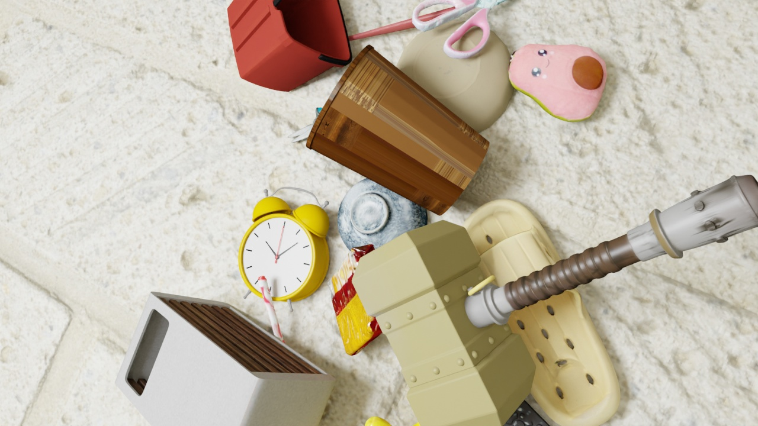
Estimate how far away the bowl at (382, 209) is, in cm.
65.5
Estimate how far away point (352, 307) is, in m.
0.595
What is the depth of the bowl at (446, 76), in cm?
66.0
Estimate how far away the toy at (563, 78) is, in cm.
61.8
